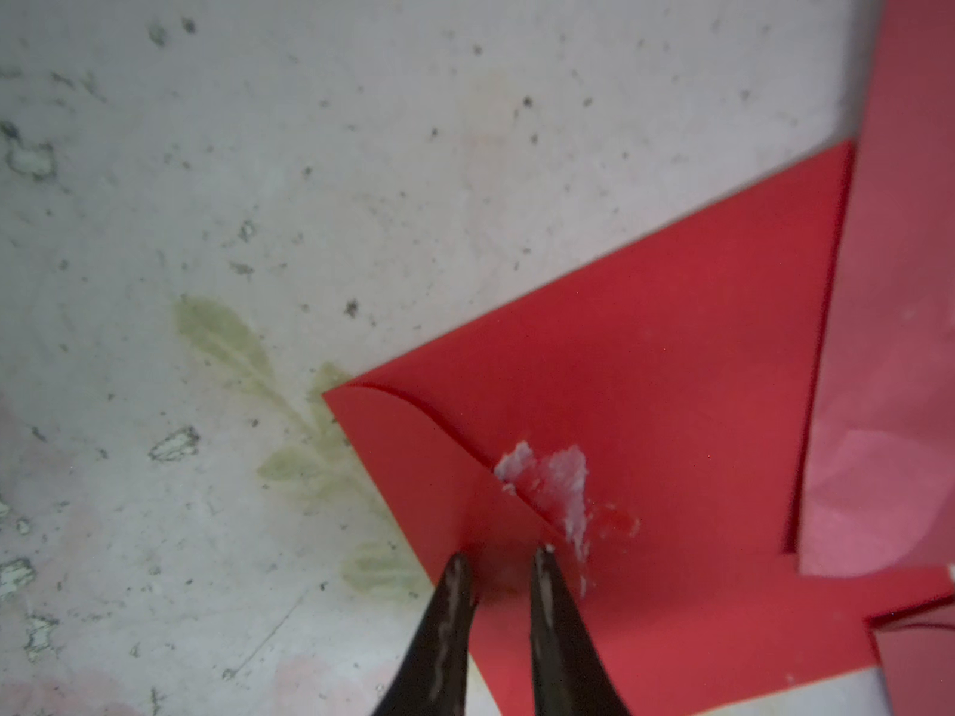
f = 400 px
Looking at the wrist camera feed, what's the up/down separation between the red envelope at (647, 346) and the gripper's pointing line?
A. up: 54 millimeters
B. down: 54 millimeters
A
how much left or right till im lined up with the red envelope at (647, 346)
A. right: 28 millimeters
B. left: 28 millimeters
A
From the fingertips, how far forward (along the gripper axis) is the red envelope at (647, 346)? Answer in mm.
6 millimeters
